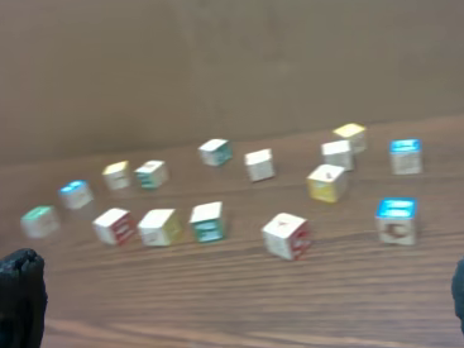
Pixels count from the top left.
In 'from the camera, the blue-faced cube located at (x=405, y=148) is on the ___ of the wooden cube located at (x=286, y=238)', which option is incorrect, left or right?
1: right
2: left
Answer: 2
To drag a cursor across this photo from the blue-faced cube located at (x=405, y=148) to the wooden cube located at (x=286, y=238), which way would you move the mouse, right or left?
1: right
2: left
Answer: 2
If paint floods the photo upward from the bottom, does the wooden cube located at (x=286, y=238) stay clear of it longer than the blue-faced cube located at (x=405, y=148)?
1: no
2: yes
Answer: 1
